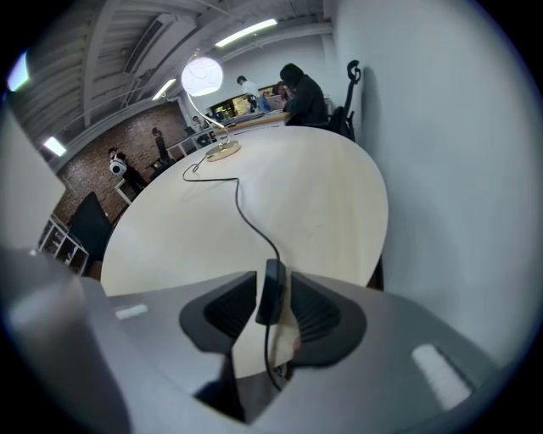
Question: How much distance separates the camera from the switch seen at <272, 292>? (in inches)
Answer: Around 3.8 inches

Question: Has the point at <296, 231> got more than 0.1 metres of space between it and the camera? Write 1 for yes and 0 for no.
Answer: 1

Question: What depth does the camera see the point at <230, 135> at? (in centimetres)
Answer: Around 108.9 centimetres

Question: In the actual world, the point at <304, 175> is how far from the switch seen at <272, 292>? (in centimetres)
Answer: Around 22.0 centimetres

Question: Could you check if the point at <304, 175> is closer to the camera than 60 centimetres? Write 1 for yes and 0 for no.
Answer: 1

